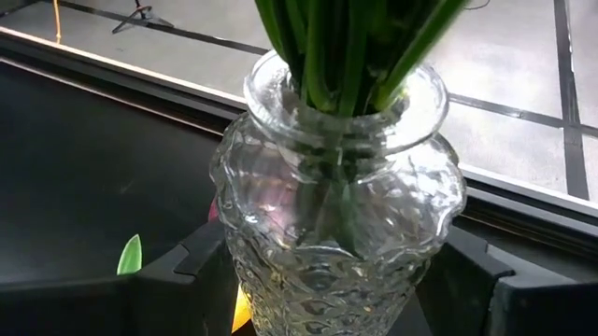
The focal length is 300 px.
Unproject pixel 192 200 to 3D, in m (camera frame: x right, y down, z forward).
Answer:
(-0.073, 0.020, 0.196)

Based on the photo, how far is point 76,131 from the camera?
0.784 feet

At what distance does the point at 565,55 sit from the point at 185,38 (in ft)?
7.668

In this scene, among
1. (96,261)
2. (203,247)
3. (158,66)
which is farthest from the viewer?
(158,66)

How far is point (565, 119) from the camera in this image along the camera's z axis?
1426mm

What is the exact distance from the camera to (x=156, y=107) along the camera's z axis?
249 mm

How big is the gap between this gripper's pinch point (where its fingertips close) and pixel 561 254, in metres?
0.143

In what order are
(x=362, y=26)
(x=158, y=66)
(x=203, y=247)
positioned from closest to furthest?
1. (x=362, y=26)
2. (x=203, y=247)
3. (x=158, y=66)

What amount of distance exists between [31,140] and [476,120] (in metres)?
1.601

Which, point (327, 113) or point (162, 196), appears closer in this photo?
point (327, 113)

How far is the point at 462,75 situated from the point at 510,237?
69.68 inches

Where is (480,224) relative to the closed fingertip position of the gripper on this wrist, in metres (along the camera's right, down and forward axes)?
(0.093, 0.014, 0.069)

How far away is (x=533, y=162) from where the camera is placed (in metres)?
1.275

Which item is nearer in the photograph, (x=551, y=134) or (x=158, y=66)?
(x=551, y=134)

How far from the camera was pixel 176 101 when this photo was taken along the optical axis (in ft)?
0.777

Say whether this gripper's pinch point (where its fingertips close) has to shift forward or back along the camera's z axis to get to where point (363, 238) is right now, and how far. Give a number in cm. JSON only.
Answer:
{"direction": "back", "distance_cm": 4.3}

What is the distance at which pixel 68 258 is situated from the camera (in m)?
0.173

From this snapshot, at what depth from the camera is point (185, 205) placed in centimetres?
19.3

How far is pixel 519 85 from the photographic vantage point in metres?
1.605

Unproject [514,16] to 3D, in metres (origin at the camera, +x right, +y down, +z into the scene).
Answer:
(1.434, -1.047, 2.060)

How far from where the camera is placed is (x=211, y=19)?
7.087 ft

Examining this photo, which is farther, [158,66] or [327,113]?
[158,66]

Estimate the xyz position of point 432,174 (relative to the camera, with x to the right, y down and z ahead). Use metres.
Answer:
(0.031, 0.001, 0.073)

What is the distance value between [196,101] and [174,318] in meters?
0.209

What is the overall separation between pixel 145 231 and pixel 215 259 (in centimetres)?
13.7

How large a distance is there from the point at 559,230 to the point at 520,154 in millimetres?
1397

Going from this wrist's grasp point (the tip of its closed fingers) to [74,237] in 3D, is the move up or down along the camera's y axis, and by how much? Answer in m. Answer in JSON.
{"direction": "down", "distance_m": 0.023}
